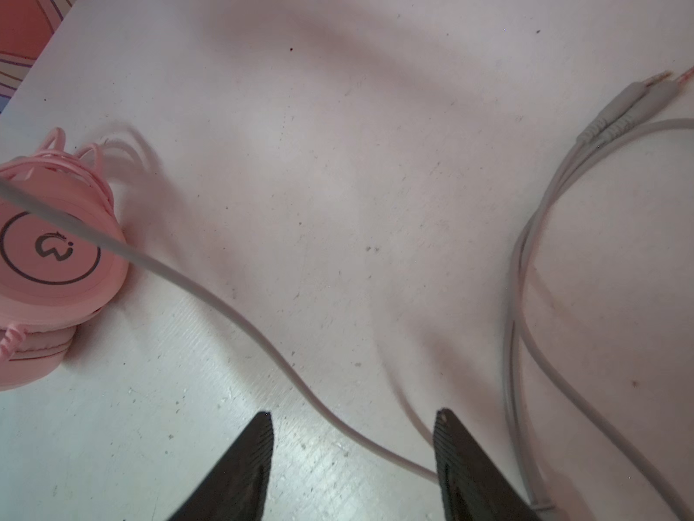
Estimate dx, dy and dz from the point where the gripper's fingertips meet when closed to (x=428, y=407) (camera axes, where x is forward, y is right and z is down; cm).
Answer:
(5.2, 4.0, 2.0)

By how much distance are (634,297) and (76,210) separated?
1.150ft

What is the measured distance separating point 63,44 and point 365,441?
2.102ft

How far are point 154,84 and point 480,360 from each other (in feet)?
1.269

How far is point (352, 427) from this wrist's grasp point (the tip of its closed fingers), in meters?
0.073

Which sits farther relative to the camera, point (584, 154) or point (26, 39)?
point (26, 39)

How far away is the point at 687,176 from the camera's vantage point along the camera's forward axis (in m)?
0.126

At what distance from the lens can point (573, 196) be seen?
14.1 centimetres

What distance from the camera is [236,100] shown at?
0.836 feet

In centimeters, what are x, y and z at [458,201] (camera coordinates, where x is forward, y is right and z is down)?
(16.3, 6.3, -3.1)

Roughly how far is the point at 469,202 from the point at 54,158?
1.004ft

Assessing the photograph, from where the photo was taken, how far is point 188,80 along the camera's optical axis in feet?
0.949

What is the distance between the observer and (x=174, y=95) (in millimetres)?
293

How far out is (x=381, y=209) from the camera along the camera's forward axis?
180mm

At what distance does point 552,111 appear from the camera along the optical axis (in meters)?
0.154

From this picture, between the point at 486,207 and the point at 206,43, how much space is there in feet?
1.012

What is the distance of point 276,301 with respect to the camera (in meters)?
0.195

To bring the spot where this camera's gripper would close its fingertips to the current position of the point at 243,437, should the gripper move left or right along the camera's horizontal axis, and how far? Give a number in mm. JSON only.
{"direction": "left", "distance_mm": 28}

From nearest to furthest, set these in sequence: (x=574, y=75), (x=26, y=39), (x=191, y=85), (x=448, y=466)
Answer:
(x=448, y=466), (x=574, y=75), (x=191, y=85), (x=26, y=39)

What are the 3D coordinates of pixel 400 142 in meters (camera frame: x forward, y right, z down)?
(0.185, 0.034, -0.071)

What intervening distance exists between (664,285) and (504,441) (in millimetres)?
93

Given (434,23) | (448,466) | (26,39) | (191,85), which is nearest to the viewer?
(448,466)

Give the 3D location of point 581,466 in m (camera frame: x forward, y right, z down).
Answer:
(0.120, 0.098, 0.080)

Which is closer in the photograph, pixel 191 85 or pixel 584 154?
pixel 584 154

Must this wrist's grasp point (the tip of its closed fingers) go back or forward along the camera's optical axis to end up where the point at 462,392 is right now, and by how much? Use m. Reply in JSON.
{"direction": "forward", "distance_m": 0.048}

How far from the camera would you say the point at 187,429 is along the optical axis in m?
0.201

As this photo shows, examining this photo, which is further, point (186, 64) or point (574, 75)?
point (186, 64)
